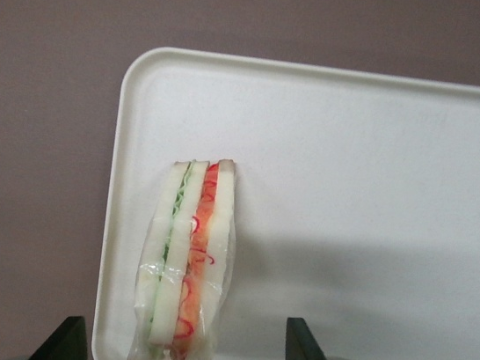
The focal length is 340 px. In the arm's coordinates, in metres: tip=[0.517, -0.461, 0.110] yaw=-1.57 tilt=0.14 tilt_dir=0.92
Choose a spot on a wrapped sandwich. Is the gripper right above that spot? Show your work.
Wrapped sandwich: pixel (185, 261)
Where the gripper would land: (195, 308)
Gap right in the picture ≈ -0.009 m
Gap up in the picture ≈ 0.021 m
Picture right, in the arm's axes = (cos(yaw), sin(yaw)) = (cos(-1.57), sin(-1.57)) = (0.001, -1.000)
Picture up, in the arm's axes = (-sin(yaw), cos(yaw)) = (1.000, 0.001)
Move = gap right × picture right + gap up × picture up = -0.009 × (0.001, -1.000) + 0.021 × (1.000, 0.001) = (0.021, 0.009) m
Goal = tip + move = (0.517, -0.461) + (0.021, 0.009) = (0.538, -0.452) m
Length of the move = √(0.021² + 0.009²) = 0.023 m
Lined up (within 0.02 m)? 0.023 ≥ 0.02, so no
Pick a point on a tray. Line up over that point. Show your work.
Tray: pixel (352, 190)
Where the gripper would land: (195, 308)
Gap right in the picture ≈ 0.104 m
Gap up in the picture ≈ 0.061 m
Picture right, in the arm's axes = (cos(yaw), sin(yaw)) = (cos(-1.57), sin(-1.57)) = (0.001, -1.000)
Picture up, in the arm's axes = (-sin(yaw), cos(yaw)) = (1.000, 0.001)
Move = gap right × picture right + gap up × picture up = 0.104 × (0.001, -1.000) + 0.061 × (1.000, 0.001) = (0.061, -0.104) m
Goal = tip + move = (0.517, -0.461) + (0.061, -0.104) = (0.578, -0.565) m
Length of the move = √(0.061² + (-0.104)²) = 0.121 m
Lined up already (within 0.02 m)? 0.121 ≥ 0.02, so no
